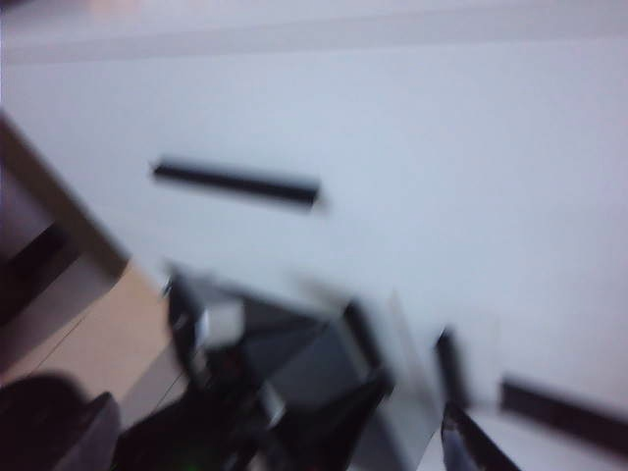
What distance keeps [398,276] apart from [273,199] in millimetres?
97

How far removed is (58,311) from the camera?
5.524 ft

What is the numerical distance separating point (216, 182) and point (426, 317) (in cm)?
17.3

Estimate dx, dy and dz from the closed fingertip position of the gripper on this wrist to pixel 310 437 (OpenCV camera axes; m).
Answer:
(0.004, 0.073, 0.148)

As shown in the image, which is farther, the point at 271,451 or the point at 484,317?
the point at 484,317

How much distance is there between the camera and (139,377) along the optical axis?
4.463 ft

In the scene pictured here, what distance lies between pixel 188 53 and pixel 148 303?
1475 millimetres

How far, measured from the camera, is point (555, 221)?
20.1 centimetres

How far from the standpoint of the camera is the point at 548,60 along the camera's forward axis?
0.510 ft

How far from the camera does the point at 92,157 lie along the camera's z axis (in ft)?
1.283

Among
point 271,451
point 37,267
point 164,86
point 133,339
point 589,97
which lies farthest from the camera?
point 37,267

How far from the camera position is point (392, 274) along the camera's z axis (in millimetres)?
297

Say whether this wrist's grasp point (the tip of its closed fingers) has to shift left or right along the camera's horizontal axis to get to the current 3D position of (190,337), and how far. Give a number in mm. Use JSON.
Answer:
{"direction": "left", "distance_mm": 57}

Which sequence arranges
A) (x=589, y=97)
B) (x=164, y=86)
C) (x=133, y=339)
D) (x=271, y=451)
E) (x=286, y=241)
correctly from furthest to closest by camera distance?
(x=133, y=339)
(x=286, y=241)
(x=164, y=86)
(x=271, y=451)
(x=589, y=97)

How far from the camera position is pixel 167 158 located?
0.330 m

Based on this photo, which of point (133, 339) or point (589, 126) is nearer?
point (589, 126)

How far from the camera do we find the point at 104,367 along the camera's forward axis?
1426 mm

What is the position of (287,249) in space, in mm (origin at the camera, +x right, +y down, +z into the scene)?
(-25, 12, 344)

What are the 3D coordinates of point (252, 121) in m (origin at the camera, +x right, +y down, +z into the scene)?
(-0.038, -0.064, 0.254)

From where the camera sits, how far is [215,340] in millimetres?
231

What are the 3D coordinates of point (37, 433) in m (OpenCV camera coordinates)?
(-0.132, 0.093, 0.208)

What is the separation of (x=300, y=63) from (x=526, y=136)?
0.105 metres

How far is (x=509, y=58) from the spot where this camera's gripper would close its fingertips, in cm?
14.3

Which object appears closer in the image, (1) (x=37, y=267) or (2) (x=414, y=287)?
(2) (x=414, y=287)

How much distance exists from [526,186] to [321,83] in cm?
10.4

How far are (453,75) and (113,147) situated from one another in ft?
0.938

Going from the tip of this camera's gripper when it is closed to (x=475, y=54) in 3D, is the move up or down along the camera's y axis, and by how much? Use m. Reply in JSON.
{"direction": "up", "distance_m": 0.104}
